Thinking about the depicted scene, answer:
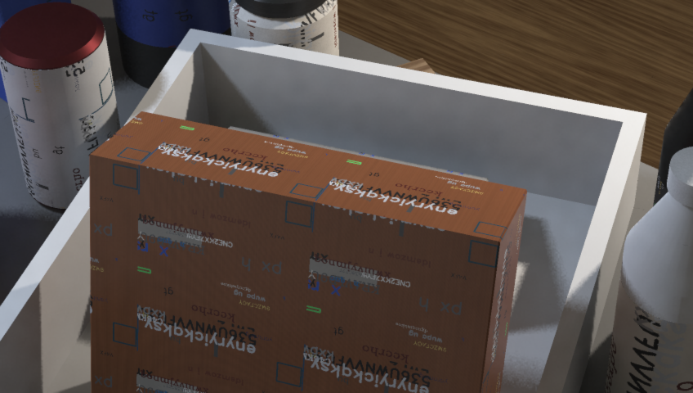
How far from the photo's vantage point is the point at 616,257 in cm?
93.3

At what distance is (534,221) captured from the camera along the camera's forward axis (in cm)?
97.0

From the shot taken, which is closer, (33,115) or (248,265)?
(248,265)

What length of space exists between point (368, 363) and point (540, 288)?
195 mm

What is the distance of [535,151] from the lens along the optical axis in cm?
96.5

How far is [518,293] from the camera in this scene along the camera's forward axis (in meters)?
0.92

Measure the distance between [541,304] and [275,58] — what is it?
9.13 inches

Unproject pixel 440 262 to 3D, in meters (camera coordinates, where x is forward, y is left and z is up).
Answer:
(0.729, -0.044, -0.031)

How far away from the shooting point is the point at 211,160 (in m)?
0.77

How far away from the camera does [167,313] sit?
792 millimetres

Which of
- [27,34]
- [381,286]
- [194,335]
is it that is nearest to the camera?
[381,286]

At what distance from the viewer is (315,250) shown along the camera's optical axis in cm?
74.8

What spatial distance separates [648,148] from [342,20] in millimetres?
554

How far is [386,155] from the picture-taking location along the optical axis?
3.312ft

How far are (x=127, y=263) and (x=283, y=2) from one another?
10.10 inches

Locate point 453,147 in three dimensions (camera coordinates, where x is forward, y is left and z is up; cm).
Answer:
(98.6, -6.9, 3.1)

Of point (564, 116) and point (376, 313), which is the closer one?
point (376, 313)

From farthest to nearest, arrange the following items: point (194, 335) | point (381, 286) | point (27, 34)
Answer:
point (27, 34), point (194, 335), point (381, 286)

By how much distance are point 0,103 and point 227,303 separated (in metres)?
0.37

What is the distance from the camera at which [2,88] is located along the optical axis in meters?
1.07

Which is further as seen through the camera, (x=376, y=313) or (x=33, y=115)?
(x=33, y=115)

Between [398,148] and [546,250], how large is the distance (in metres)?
0.12

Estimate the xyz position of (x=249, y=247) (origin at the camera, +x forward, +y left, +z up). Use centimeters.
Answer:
(76.0, 4.8, -2.5)
